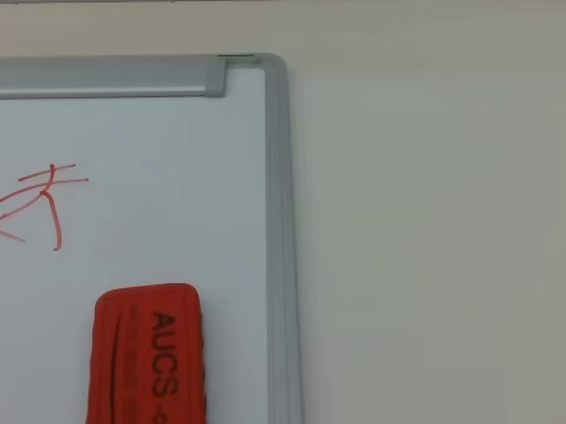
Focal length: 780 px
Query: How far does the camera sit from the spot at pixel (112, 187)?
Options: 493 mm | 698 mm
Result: 493 mm
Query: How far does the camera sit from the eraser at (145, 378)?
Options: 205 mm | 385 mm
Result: 385 mm
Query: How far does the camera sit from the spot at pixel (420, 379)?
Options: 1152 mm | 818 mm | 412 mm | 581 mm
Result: 412 mm
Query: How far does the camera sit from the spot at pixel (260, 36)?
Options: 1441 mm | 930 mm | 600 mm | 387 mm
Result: 600 mm
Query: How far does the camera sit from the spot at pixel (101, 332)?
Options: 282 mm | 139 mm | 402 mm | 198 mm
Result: 402 mm
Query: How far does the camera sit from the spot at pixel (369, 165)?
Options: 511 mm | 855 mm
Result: 511 mm
